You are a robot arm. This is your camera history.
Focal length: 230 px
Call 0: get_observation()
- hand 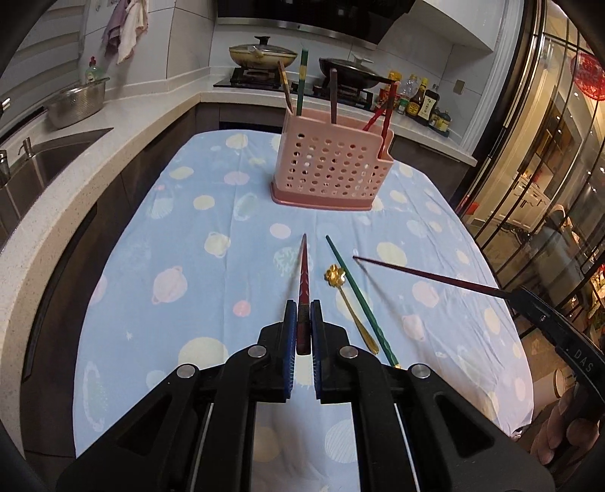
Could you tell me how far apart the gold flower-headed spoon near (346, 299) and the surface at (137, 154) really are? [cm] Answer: 47.2cm
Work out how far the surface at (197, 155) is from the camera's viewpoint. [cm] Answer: 41.6cm
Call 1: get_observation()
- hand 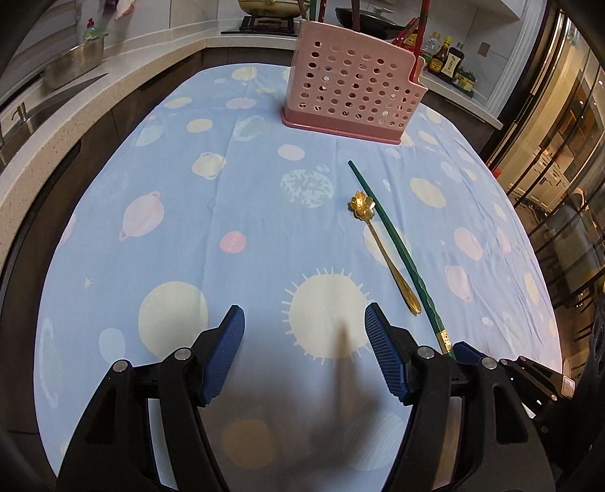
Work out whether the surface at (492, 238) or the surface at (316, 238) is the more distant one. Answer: the surface at (492, 238)
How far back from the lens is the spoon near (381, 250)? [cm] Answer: 19.2cm
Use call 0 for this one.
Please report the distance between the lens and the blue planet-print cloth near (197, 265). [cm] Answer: 25.2cm
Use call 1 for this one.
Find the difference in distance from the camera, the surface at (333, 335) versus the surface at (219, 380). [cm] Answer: 6.5cm
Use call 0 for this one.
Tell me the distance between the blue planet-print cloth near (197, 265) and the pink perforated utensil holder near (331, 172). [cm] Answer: 22.8cm
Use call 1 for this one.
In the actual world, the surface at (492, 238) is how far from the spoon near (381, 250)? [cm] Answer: 20.2cm
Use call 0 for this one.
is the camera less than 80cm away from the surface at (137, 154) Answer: yes
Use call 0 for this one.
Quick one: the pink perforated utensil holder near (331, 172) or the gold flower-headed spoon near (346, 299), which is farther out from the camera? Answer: the pink perforated utensil holder
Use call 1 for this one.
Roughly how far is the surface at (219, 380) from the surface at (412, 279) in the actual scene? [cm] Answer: 16.5cm
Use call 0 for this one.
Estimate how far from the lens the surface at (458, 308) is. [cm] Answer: 29.7cm
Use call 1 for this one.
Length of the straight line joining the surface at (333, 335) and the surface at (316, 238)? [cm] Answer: 7.7cm
